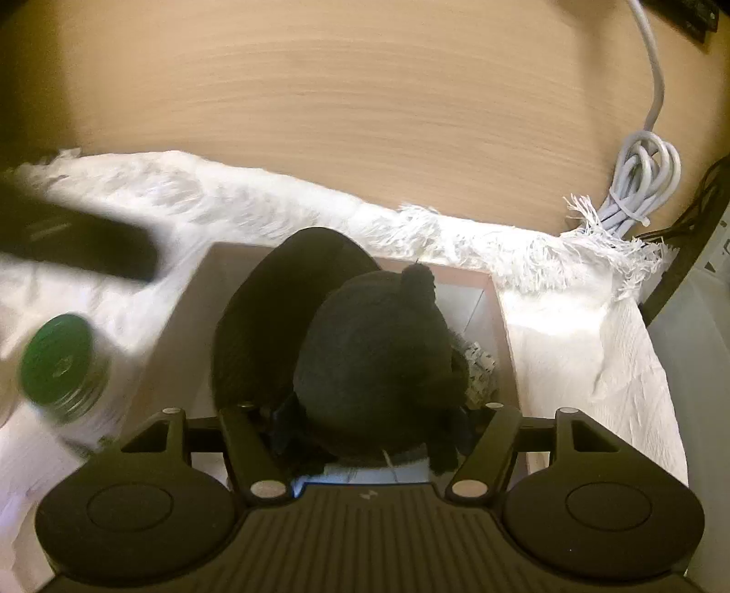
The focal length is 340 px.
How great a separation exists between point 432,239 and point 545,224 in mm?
96

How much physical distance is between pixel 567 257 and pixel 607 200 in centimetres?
6.1

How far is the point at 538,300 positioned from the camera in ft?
0.752

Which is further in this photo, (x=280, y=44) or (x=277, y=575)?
(x=280, y=44)

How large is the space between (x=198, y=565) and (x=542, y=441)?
8.3cm

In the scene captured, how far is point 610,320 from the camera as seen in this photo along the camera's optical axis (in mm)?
227

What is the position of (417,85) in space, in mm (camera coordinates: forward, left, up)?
(195, -34, 141)

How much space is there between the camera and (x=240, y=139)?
0.240 m

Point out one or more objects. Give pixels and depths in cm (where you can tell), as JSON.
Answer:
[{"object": "white fringed cloth", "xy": [571, 365], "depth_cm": 22.1}, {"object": "shallow pale-pink cardboard box", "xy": [500, 319]}, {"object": "flat black fabric pouch", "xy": [264, 328]}, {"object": "coiled white power cable", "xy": [639, 182]}, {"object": "small ear nub", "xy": [417, 285]}, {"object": "green-lidded jar", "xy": [63, 360]}]

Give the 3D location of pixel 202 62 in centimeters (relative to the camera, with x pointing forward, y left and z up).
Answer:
(19.9, 12.8, 18.4)

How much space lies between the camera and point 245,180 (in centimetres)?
23.8

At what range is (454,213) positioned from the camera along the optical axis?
0.250 meters

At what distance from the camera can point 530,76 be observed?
0.562ft

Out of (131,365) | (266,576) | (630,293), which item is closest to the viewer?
(266,576)

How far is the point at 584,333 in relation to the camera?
0.775ft

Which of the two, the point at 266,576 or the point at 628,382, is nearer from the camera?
the point at 266,576

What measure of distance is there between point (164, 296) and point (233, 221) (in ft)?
0.254

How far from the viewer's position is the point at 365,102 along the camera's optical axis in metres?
0.209
